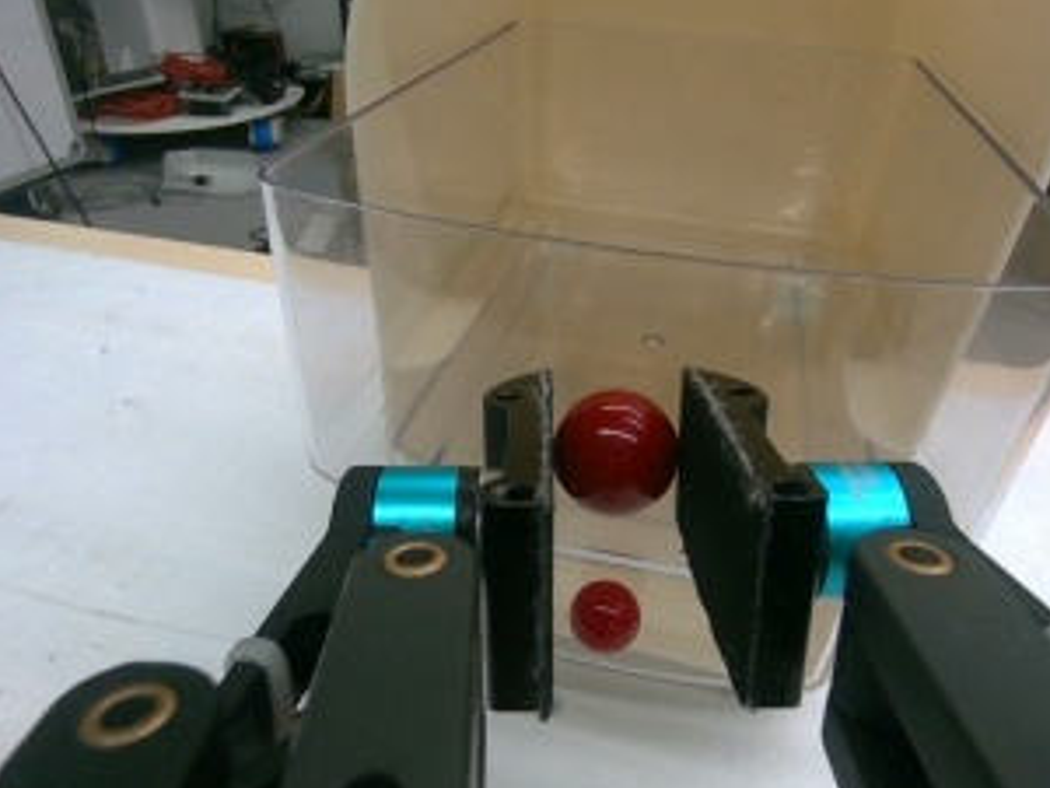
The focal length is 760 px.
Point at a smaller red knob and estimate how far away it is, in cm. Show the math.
Location: (603, 618)
Edges: (605, 579), (605, 653)
Span in pixels = 653 - 579 = 74 px
Actual span: about 1.7 cm
Depth = focal length * actual span / span in pixels = 760 * 1.7 / 74 = 17.5 cm
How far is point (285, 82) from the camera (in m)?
2.76
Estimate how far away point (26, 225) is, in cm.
52.7
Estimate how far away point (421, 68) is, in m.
0.18
